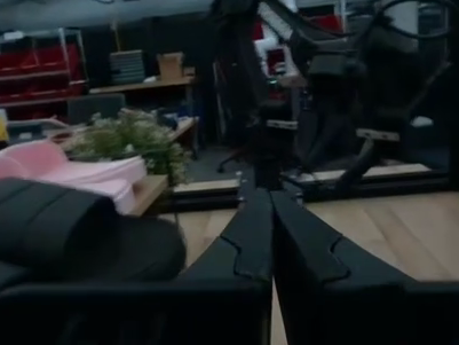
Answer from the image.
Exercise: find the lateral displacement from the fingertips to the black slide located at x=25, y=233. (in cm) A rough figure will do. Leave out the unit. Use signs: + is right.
-13
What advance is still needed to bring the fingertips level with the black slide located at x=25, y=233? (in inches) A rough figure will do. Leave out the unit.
3
